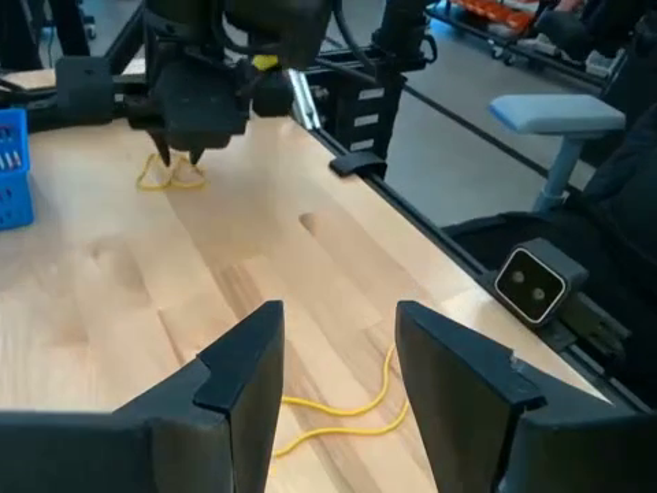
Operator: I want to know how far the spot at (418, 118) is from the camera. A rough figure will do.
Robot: About 243 cm.
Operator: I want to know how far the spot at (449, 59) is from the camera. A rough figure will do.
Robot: About 320 cm.
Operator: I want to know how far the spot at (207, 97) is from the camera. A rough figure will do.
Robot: About 31 cm.
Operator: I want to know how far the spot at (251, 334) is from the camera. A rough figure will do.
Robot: About 8 cm.
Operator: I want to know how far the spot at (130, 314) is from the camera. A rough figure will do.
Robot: About 30 cm.
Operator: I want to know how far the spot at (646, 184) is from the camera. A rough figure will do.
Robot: About 65 cm.
